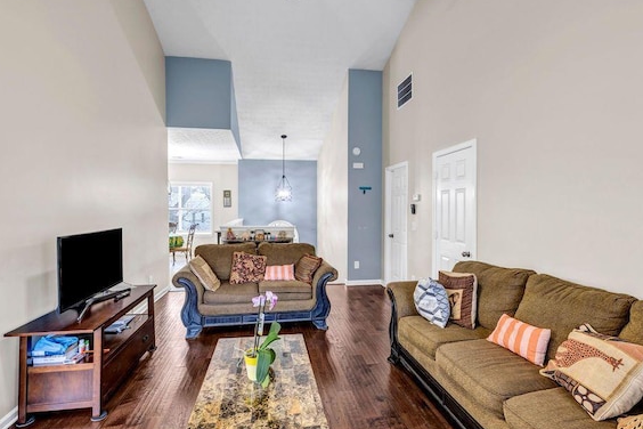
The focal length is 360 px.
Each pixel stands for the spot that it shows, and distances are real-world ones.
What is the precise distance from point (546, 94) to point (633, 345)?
1811 mm

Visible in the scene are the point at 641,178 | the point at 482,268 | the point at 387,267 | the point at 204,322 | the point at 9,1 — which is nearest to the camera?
the point at 641,178

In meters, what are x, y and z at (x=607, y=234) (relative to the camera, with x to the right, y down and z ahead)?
(1.77, 0.12, 2.15)

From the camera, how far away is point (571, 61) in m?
2.38

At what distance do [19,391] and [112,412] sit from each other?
0.56 m

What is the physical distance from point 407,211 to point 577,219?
2928 millimetres

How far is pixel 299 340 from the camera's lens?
2.79 m

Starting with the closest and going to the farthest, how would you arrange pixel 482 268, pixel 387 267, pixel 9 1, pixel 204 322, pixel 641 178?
pixel 641 178
pixel 9 1
pixel 482 268
pixel 204 322
pixel 387 267

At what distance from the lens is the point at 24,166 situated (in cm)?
247

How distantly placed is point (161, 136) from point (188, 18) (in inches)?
66.2

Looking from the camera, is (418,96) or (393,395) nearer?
(393,395)

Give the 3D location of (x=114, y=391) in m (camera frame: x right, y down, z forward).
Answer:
(-1.53, 1.31, 2.75)

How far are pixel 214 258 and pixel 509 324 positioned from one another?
10.8 feet

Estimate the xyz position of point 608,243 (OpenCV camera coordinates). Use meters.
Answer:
(1.77, 0.18, 2.15)

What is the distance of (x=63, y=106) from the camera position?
2.89 m

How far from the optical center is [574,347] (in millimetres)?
1833

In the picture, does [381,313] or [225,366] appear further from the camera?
[381,313]

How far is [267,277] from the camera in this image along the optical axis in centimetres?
433

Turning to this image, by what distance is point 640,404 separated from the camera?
1.62 m

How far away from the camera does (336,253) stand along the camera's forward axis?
7238mm

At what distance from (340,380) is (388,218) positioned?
11.5ft

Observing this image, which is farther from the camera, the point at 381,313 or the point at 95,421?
the point at 381,313

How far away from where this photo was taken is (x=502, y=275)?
2.77 meters
